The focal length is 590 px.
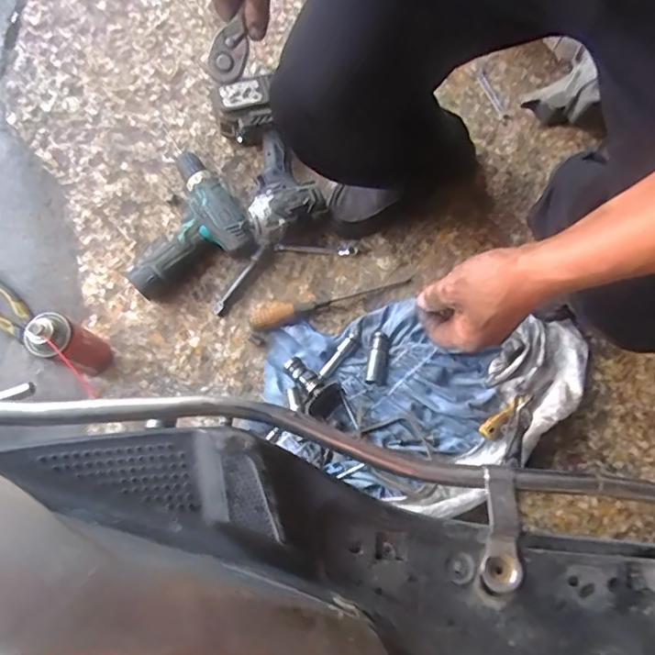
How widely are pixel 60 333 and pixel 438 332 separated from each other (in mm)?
499

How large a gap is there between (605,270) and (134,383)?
676 mm

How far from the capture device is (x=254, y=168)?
947 mm

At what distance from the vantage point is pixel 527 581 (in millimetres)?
489

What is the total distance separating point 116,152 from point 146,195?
9.3cm

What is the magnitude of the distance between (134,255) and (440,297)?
602mm

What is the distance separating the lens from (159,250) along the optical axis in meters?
0.90

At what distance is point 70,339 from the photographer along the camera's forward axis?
2.471ft

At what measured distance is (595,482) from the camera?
0.52 metres

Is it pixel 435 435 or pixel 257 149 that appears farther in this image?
pixel 257 149

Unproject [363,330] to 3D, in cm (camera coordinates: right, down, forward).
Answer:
(5.4, 0.5, 87.0)

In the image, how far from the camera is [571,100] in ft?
2.88

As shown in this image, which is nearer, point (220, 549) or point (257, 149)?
point (220, 549)

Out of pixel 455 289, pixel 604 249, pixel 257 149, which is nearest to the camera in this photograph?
pixel 604 249

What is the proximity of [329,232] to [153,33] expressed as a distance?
47.3cm

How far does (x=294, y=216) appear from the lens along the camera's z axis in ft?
2.80

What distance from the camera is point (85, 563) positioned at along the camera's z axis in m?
0.29

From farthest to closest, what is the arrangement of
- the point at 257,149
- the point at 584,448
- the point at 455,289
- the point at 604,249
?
the point at 257,149 → the point at 584,448 → the point at 455,289 → the point at 604,249

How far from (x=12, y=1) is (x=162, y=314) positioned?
63.7cm

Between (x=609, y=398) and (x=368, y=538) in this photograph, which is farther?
(x=609, y=398)

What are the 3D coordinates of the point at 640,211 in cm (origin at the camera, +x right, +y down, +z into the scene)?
(20.5, -7.6, 38.4)

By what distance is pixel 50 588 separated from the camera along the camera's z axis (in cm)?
27.0

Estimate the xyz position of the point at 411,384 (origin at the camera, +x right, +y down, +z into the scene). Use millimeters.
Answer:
(120, 82, 841)
